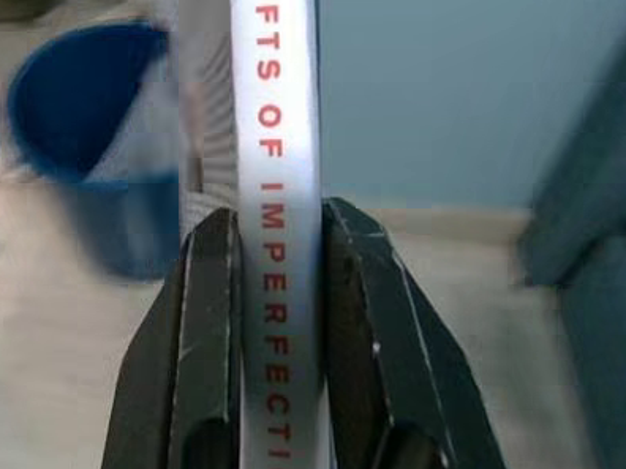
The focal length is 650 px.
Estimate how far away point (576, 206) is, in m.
0.785
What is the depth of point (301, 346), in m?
0.092
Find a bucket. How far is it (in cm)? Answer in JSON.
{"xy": [73, 93], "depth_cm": 87.7}
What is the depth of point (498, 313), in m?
0.892
